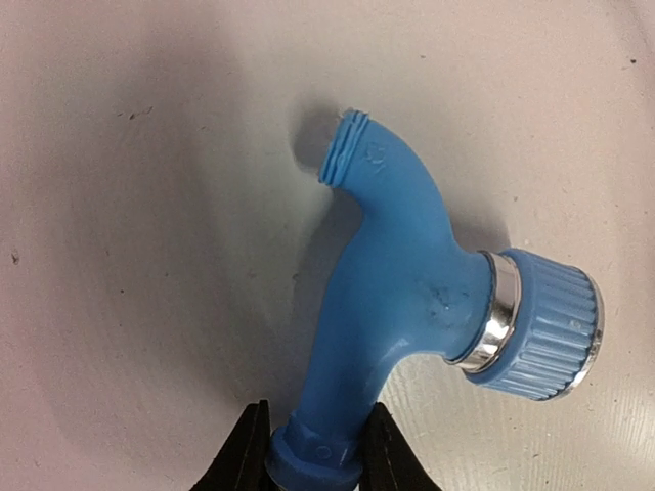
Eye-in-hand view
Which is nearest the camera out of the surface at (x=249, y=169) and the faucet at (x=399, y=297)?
faucet at (x=399, y=297)
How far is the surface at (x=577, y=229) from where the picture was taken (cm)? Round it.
11
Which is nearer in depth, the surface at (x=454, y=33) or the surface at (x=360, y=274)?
surface at (x=360, y=274)
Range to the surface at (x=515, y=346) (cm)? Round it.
7
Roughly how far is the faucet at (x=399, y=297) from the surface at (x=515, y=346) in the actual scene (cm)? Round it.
3
